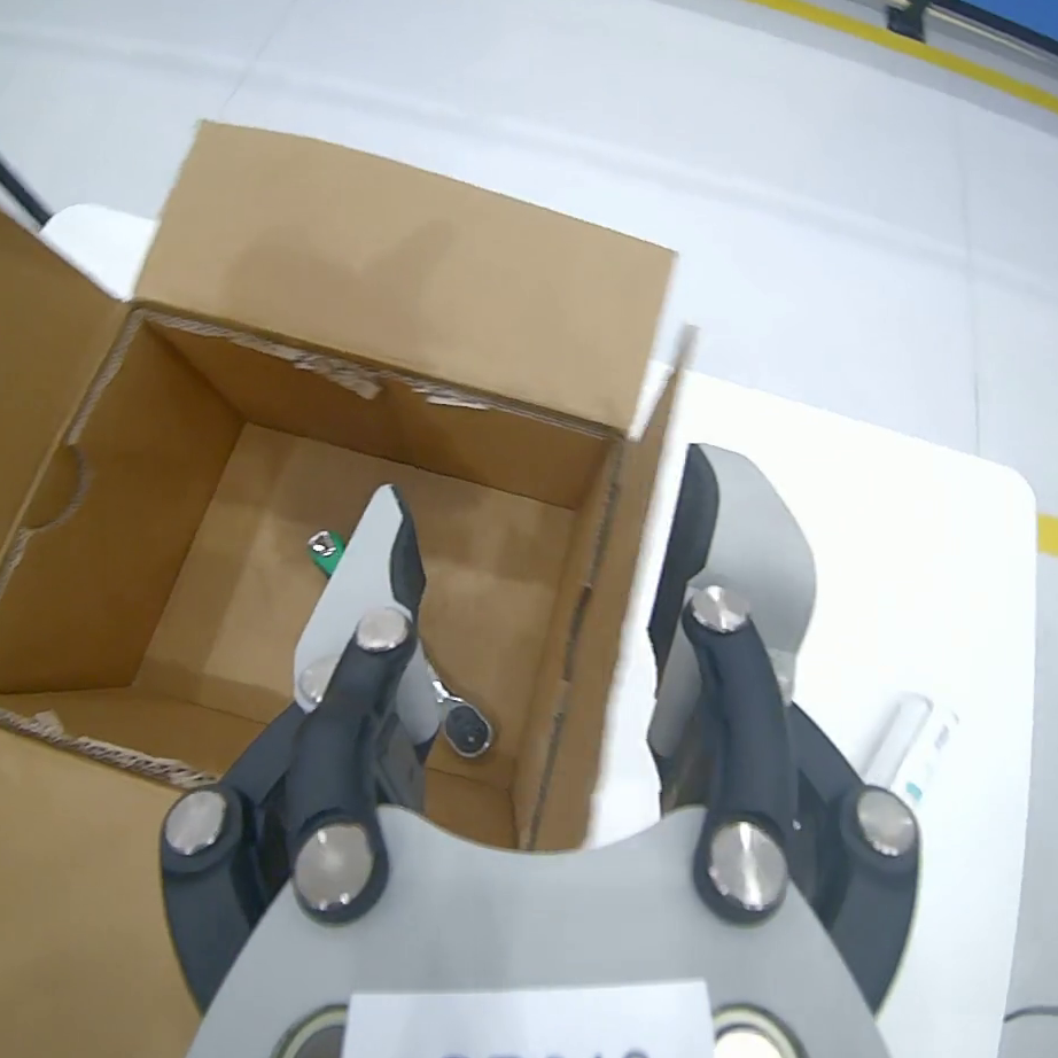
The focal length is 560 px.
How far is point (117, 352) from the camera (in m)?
0.31
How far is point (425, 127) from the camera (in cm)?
142.3
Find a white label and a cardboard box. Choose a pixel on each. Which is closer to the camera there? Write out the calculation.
White label: pixel (658, 1025), depth ≈ 5.2 cm
Cardboard box: pixel (92, 490), depth ≈ 32.3 cm
Comparison: 5.2 < 32.3
Closer: white label
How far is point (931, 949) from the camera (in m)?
0.40
